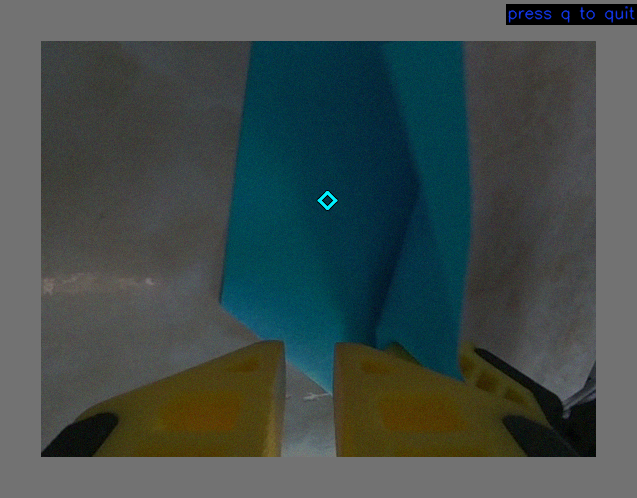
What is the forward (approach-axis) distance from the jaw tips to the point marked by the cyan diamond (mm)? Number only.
81
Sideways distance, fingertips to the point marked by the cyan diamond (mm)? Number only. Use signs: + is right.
6
